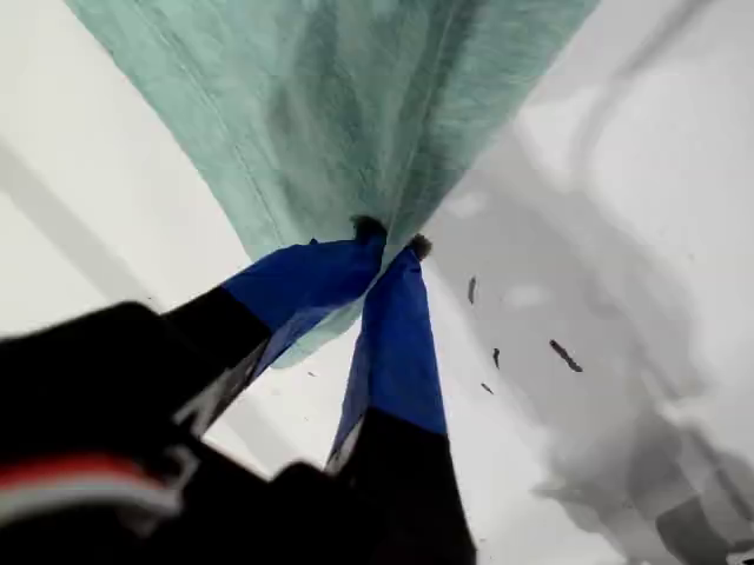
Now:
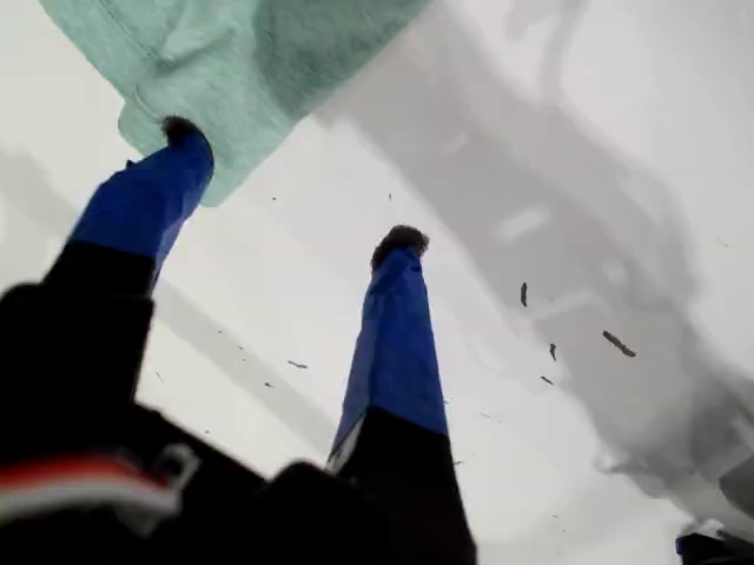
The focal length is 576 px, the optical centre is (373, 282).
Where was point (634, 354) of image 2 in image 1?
[580, 370]
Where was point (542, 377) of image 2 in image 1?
[483, 384]
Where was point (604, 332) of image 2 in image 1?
[552, 341]
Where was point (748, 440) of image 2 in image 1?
[692, 479]
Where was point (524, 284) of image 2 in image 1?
[473, 278]
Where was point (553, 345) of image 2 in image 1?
[496, 350]
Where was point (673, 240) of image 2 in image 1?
[634, 246]
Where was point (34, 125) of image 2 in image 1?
out of view
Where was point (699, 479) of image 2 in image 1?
[635, 516]
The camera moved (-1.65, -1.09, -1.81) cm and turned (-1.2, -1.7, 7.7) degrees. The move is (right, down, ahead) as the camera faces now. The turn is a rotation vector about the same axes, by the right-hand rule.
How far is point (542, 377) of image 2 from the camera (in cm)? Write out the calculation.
Same point in image 1: (483, 384)
Lens distortion: small
Corrected for the turn = (483, 384) rotated by (1.2, 1.7, -7.7) degrees = (512, 355)
Disparity in x = 512 - 542 = -30 px
Pixels from centre = 512 - 373 = 139 px
Depth = (focal length * move right - pixels from centre * move ahead) / disparity = (576 * (-1.65) - 139 * (-1.81)) / (-30) = (-950.4 - (-251.59)) / (-30) = -698.81 / (-30) = 23.3 cm
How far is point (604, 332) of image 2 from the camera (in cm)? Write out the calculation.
Same point in image 1: (552, 341)
Lens distortion: small
Corrected for the turn = (552, 341) rotated by (1.2, 1.7, -7.7) degrees = (576, 304)
Disparity in x = 576 - 604 = -28 px
Pixels from centre = 576 - 373 = 203 px
Depth = (focal length * move right - pixels from centre * move ahead) / disparity = (576 * (-1.65) - 203 * (-1.81)) / (-28) = (-950.4 - (-367.43)) / (-28) = -582.97 / (-28) = 20.8 cm
